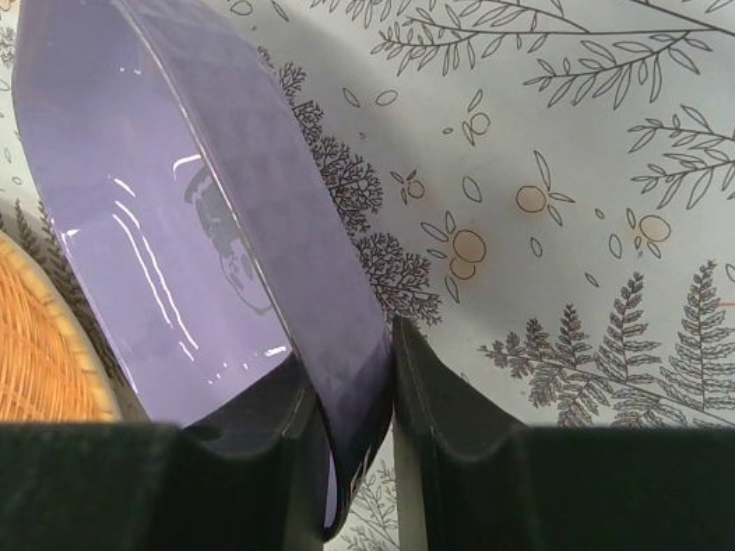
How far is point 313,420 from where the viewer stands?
86 mm

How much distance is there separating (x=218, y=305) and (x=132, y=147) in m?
0.065

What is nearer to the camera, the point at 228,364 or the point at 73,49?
the point at 73,49

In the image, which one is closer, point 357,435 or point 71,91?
point 357,435

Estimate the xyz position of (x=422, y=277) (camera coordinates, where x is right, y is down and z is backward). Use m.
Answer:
(0.018, 0.001, -0.182)

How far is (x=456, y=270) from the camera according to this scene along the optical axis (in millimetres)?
177

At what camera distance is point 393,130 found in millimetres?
171

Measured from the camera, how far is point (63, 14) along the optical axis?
132mm

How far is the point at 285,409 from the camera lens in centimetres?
8.6

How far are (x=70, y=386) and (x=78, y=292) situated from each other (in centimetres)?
4.9

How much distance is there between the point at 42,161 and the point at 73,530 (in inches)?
7.51

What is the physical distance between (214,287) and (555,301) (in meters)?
0.122

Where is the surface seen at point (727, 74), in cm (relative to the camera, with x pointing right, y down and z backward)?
(8.7, -4.9, -13.0)

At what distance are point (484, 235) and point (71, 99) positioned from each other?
0.456 feet

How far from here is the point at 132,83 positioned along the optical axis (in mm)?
174

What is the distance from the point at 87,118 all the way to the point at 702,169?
7.45 inches

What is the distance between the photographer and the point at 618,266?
15.5 cm

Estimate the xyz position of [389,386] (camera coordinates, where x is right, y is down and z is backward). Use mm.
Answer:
(5, 24, -121)

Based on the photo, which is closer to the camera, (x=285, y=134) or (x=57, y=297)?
(x=285, y=134)

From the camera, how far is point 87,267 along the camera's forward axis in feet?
0.667

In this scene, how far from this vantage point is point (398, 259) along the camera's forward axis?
7.24 inches

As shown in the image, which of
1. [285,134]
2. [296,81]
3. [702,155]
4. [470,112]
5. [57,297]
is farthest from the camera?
[57,297]

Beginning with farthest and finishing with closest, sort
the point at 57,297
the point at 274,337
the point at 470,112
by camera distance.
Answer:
1. the point at 57,297
2. the point at 274,337
3. the point at 470,112
